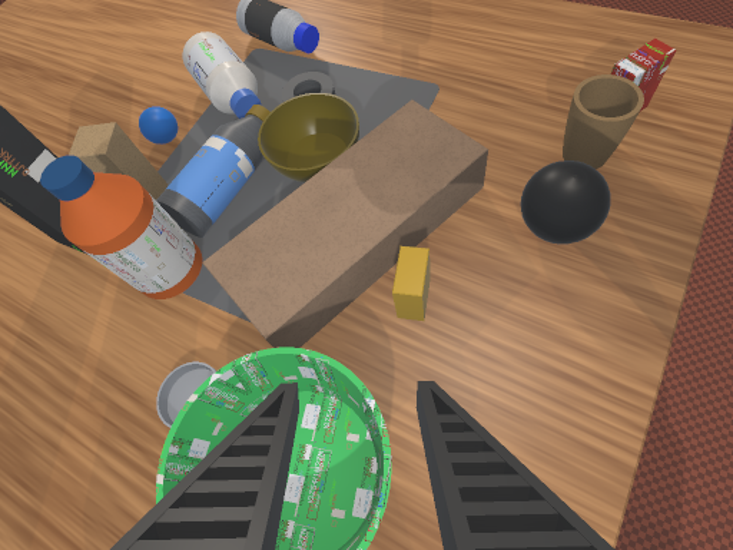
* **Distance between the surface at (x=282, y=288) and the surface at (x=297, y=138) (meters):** 0.203 m
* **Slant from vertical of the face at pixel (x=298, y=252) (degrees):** 90 degrees
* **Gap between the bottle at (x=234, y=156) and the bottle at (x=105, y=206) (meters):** 0.006 m
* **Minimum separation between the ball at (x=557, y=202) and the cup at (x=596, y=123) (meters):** 0.028 m
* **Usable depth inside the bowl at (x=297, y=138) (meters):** 0.037 m
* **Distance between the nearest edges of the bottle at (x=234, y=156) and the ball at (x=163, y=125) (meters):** 0.068 m
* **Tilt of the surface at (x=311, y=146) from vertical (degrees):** 90 degrees
